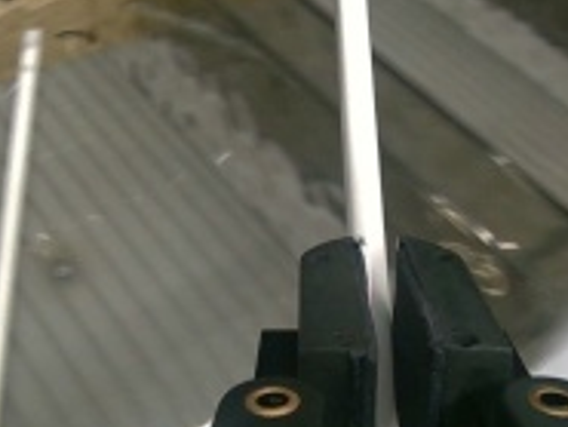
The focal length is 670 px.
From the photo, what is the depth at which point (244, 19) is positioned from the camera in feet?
0.887

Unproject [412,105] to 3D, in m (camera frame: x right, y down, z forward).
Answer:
(0.063, -0.052, 0.323)

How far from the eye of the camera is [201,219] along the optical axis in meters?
0.262

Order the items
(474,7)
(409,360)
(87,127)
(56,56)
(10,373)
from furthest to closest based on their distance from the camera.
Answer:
(474,7), (56,56), (87,127), (10,373), (409,360)

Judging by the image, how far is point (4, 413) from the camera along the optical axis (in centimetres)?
20.4

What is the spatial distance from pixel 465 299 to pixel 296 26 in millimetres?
179

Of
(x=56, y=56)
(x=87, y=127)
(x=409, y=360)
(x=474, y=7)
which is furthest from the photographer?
(x=474, y=7)

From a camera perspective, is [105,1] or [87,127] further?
[105,1]

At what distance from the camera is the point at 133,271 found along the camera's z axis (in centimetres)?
24.3

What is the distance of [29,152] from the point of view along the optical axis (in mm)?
274

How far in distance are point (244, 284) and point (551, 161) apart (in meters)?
0.162

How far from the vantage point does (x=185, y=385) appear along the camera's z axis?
21.6 centimetres

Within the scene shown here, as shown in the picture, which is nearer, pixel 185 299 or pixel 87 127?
pixel 185 299

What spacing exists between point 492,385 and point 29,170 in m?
0.232

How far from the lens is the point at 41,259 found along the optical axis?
242 millimetres

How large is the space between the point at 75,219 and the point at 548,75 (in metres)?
0.246

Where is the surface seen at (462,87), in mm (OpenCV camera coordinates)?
(91, -64, 338)

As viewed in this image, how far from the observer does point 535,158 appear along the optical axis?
310mm

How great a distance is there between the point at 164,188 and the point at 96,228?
0.104 feet

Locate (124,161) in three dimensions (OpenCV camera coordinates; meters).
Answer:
(-0.065, -0.021, 0.277)

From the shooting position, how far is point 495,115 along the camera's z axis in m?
0.326

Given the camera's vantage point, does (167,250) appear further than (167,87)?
No

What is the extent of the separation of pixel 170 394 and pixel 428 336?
0.496 ft
